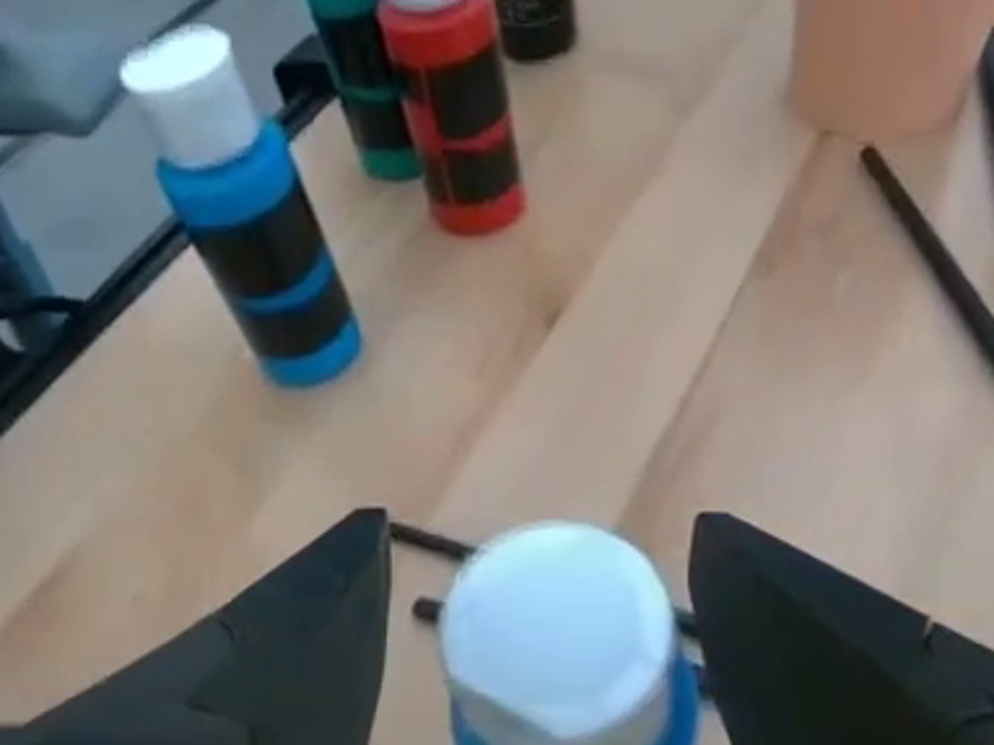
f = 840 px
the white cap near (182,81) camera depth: 0.191 m
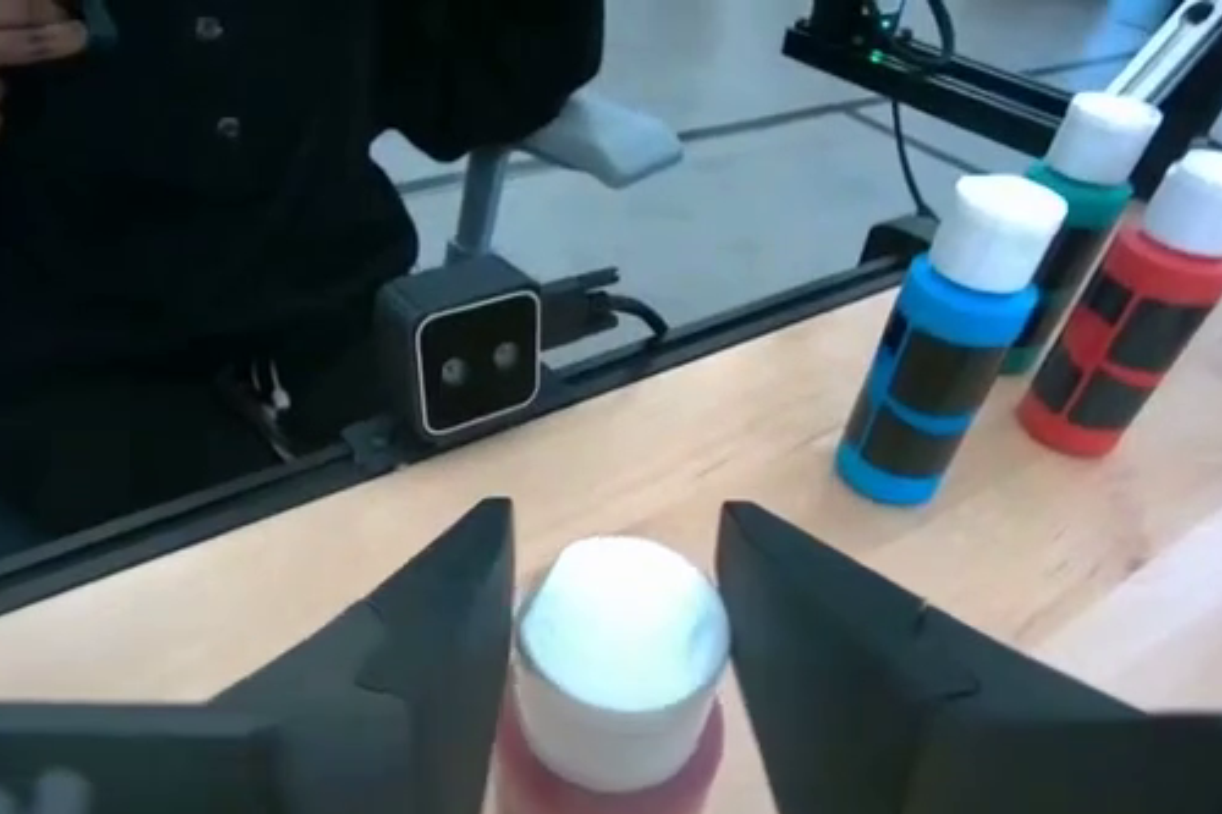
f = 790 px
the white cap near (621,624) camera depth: 0.097 m
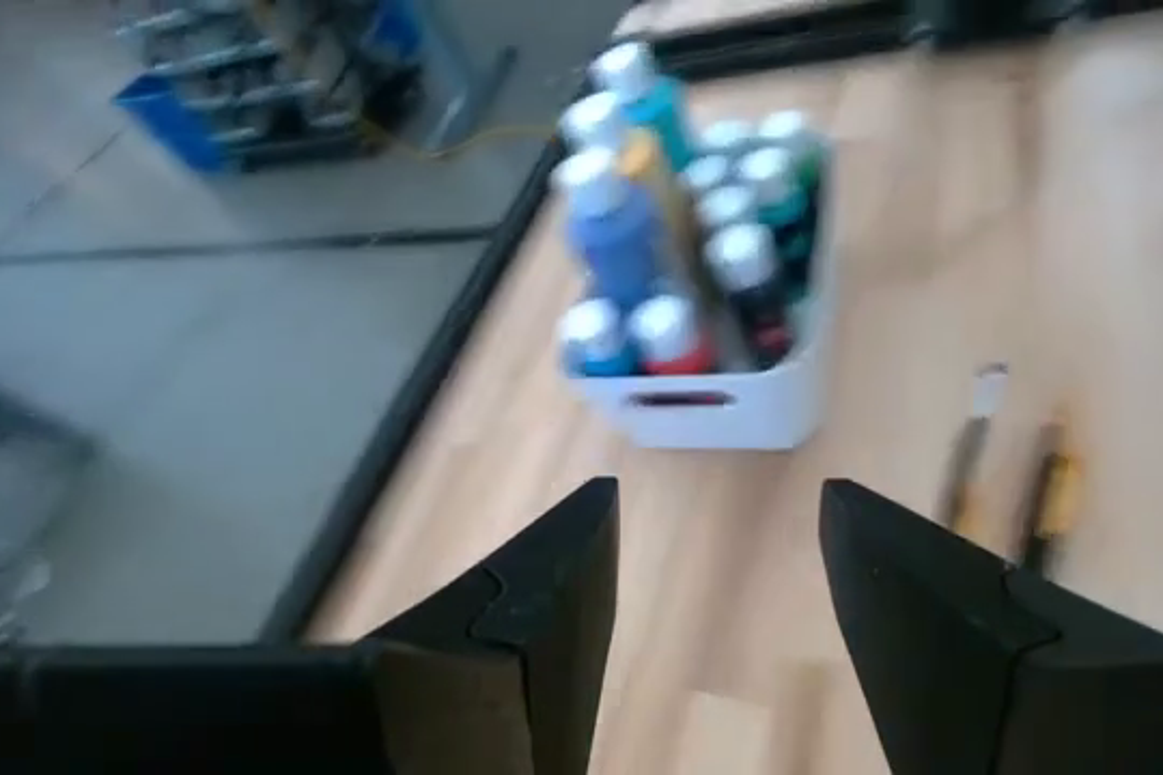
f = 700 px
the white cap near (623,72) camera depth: 0.382 m
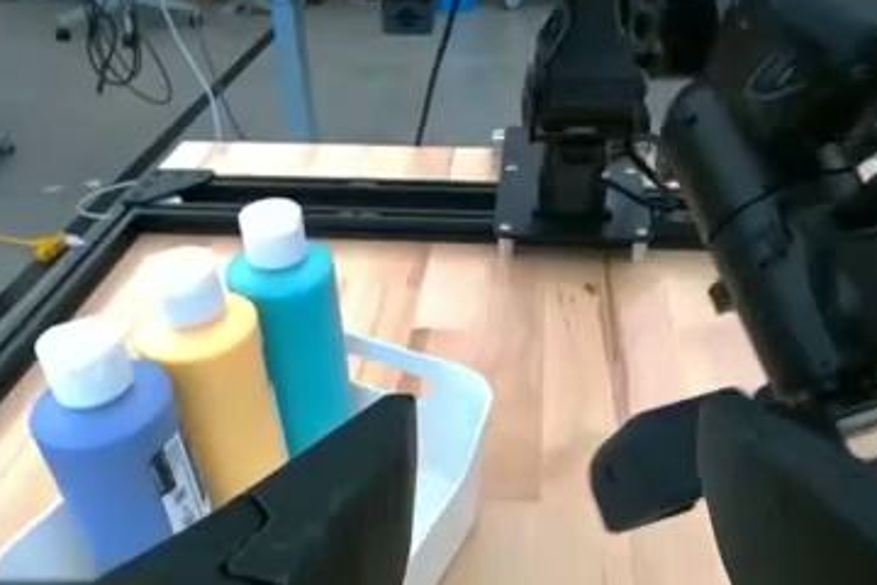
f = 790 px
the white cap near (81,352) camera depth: 0.269 m
